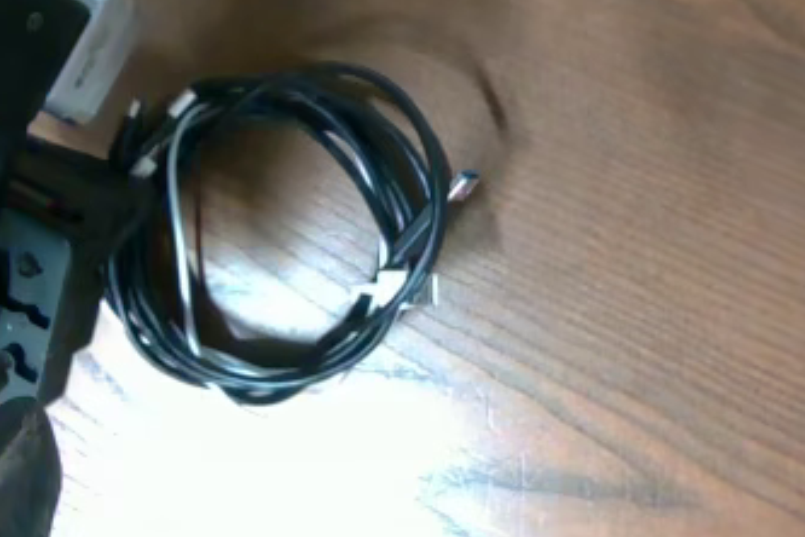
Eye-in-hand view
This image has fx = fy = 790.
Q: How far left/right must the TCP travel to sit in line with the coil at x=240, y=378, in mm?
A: Just about 77 mm to the left.
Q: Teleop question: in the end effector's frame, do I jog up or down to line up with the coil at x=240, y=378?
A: It's down in the gripper's frame.
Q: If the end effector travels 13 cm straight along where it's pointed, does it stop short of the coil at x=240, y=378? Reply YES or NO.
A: YES
